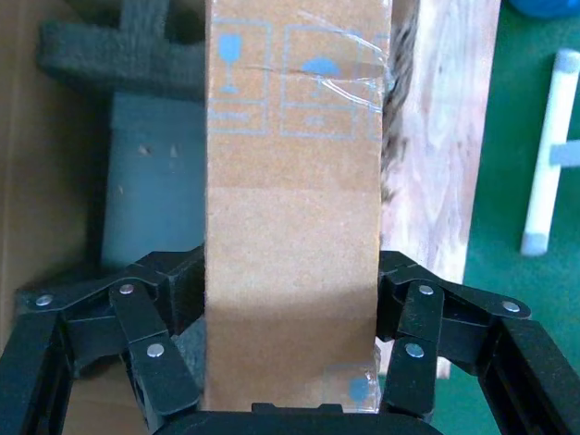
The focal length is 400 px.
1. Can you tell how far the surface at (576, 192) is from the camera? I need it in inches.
51.8
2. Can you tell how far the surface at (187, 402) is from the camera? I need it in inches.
2.8
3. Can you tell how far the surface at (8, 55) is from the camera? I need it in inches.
12.3
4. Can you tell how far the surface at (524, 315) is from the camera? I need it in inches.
4.2
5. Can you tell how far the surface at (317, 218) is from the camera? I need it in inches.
4.8
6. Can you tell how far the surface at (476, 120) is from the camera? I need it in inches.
41.2
